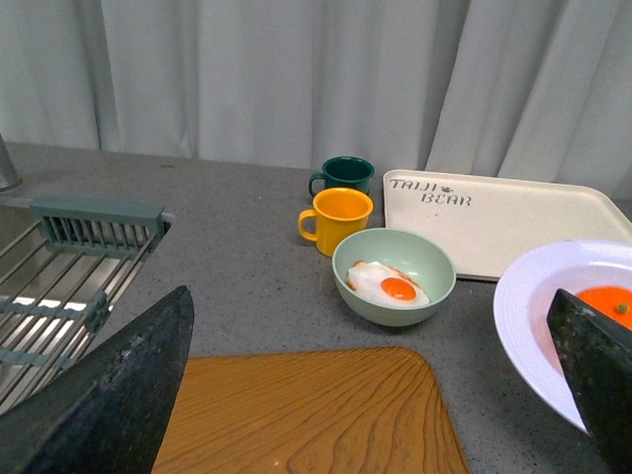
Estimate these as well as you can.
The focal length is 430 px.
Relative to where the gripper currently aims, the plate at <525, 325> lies 6.2 in right and 7.3 in down.
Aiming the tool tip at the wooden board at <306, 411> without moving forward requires 1.1 in left and 10.0 in down.
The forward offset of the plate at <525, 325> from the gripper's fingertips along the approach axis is 7.4 in.
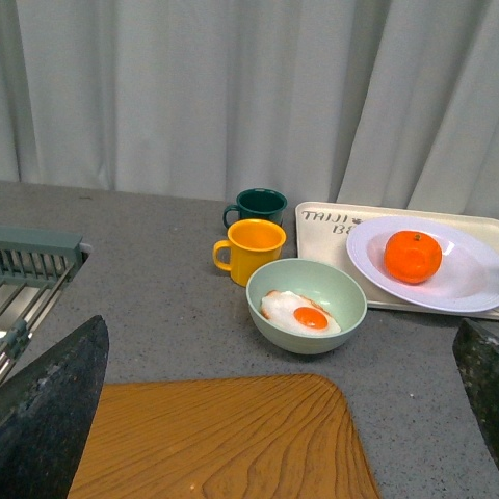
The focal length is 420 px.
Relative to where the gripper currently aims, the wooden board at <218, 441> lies 1.1 in left and 10.0 in down.
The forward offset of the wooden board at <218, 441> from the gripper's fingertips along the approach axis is 6.0 in.
